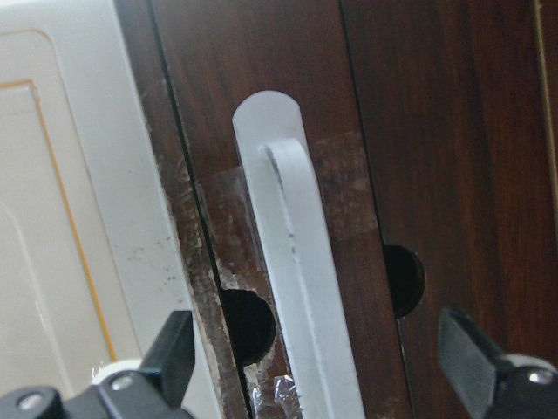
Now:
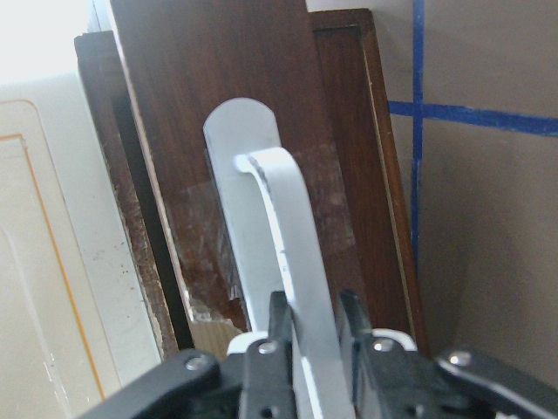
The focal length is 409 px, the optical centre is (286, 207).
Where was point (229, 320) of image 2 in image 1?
moved
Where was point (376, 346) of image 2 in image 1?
on the gripper
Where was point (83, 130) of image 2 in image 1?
[115, 75]
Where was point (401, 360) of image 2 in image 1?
on the gripper
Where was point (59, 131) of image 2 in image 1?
[83, 76]
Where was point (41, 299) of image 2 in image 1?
[59, 311]
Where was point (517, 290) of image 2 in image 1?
out of view
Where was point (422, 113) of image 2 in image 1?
out of view
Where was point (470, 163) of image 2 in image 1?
out of view
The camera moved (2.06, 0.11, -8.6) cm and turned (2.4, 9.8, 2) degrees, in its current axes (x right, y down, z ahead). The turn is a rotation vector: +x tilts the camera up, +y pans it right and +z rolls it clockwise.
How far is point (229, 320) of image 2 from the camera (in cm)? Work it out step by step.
Same point in image 1: it moved, so can't triangulate
Estimated depth ≈ 16.4 cm
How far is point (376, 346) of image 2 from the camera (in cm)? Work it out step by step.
Same point in image 1: it moves with the camera, so can't triangulate
Estimated depth ≈ 11.0 cm
